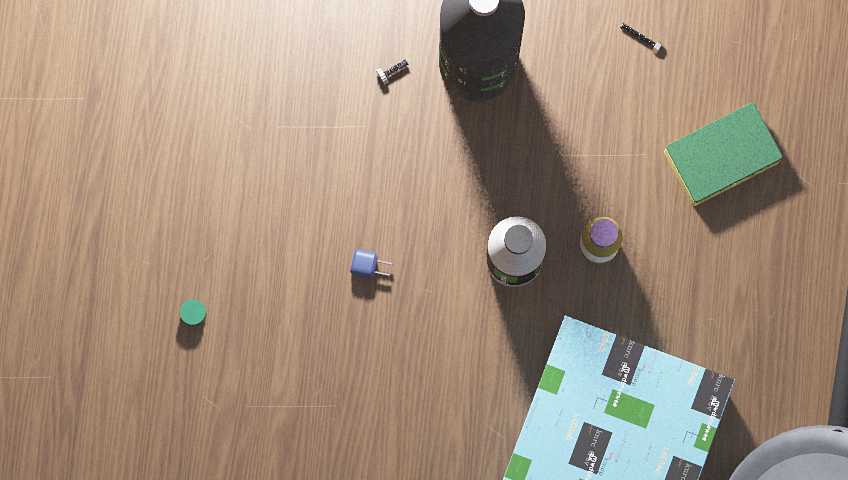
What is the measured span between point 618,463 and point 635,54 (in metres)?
0.474

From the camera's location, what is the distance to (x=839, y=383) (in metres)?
3.102

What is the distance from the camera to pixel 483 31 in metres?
2.937

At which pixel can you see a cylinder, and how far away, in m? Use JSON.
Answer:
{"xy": [193, 313], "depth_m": 3.144}

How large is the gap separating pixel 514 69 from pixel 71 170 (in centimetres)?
50.4

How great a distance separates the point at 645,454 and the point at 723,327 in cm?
20.1

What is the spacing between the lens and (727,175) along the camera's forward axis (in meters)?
3.155

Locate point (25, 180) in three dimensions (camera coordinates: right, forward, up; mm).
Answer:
(-441, 3187, 66)

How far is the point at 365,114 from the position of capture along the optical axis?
10.491ft

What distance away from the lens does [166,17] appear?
10.544 ft

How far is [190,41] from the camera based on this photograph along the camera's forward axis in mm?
3210

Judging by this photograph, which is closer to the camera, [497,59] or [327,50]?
[497,59]

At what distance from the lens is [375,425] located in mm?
3147

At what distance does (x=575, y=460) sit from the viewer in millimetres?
3042

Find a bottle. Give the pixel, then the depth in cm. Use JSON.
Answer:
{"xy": [515, 251], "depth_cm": 302.1}

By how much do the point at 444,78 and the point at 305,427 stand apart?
0.415 metres

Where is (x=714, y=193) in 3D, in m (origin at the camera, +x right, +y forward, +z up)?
(0.318, 3.154, 0.051)
